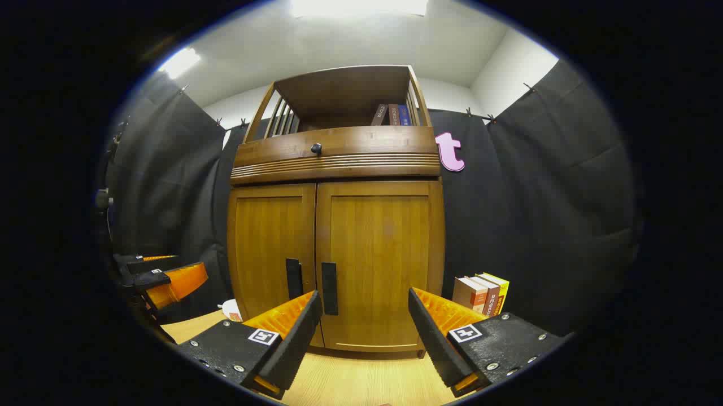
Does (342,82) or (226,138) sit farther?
(226,138)

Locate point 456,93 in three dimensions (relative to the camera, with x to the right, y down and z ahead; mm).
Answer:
(1196, -1649, 1645)

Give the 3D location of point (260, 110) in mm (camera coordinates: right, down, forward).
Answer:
(-422, -449, 551)

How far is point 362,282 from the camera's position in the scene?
37.3 centimetres

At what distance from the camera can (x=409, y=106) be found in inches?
26.25

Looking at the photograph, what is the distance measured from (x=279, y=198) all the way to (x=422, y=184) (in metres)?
0.352

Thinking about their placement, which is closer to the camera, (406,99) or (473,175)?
(406,99)

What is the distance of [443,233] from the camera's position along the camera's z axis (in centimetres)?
36.3

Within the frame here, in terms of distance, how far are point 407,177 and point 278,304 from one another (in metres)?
0.515

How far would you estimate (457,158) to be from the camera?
100.0 cm

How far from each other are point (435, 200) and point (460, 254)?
71.9cm

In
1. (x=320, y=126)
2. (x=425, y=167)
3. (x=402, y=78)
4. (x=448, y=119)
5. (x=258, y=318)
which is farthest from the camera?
(x=448, y=119)

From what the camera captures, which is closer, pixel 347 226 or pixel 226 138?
pixel 347 226

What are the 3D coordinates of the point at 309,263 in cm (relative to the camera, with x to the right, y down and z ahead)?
(-12.6, 15.1, 39.4)

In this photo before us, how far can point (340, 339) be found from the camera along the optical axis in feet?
1.169

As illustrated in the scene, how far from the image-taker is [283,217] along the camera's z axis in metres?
0.416

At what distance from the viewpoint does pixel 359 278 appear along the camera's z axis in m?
0.375

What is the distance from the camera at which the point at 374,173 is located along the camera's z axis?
40.7cm

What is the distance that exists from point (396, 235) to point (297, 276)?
0.251 metres

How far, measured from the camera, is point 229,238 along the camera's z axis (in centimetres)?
42.1

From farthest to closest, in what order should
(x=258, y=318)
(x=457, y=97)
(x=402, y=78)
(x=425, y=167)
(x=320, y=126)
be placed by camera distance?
(x=457, y=97) > (x=320, y=126) > (x=402, y=78) > (x=425, y=167) > (x=258, y=318)

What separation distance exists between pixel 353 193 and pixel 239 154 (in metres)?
0.411

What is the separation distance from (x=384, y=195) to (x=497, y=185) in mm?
979
